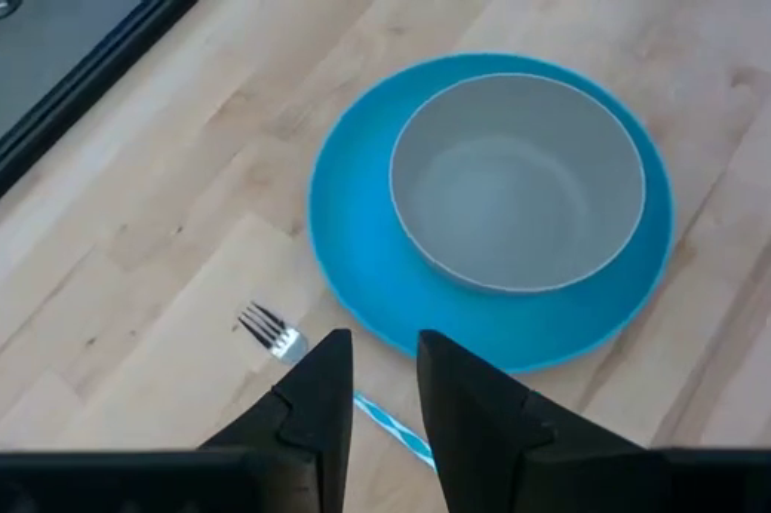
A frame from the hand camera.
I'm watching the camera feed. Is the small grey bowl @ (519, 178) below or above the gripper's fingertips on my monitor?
In the picture, the small grey bowl @ (519, 178) is above the gripper's fingertips.
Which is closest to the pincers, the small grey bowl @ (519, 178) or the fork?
Considering the small grey bowl and the fork, the one nearest the gripper tips turns out to be the fork.
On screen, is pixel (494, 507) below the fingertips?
Yes.
